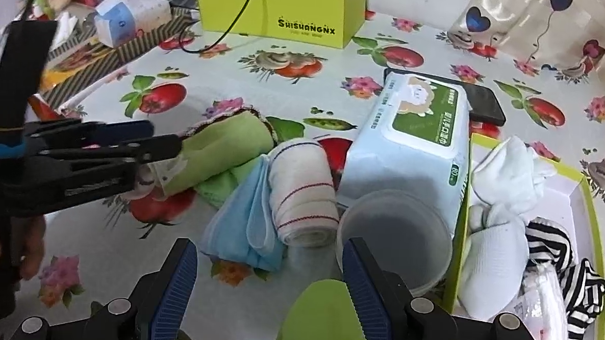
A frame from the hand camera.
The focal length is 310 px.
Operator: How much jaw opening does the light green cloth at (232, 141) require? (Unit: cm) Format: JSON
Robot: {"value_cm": 4.3}
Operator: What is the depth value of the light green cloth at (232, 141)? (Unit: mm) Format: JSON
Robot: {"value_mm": 277}
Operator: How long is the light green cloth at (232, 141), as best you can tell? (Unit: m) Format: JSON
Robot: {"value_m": 0.107}
